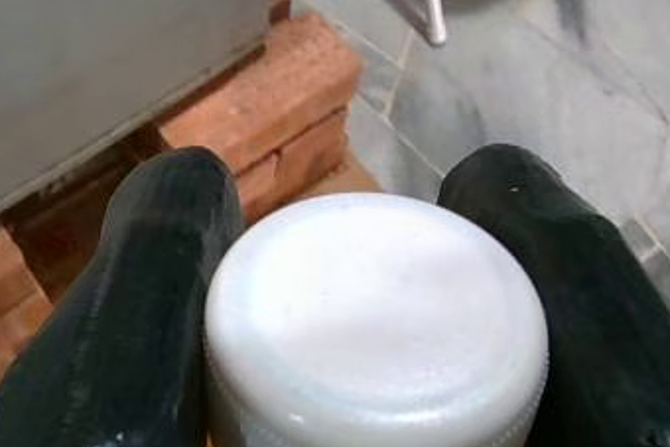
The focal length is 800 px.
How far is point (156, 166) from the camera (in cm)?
8.6
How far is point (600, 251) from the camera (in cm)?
7.3
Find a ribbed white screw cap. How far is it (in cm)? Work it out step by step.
Pixel: (377, 331)
Edges: (206, 326), (529, 428)
Size in the image = √((529 - 206)² + (428 - 326)²) = 339 px
Real size ≈ 2.7 cm
Distance = focal length · real size / size in the image = 800 · 2.7 / 339 = 6.4 cm
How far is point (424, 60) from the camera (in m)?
1.04
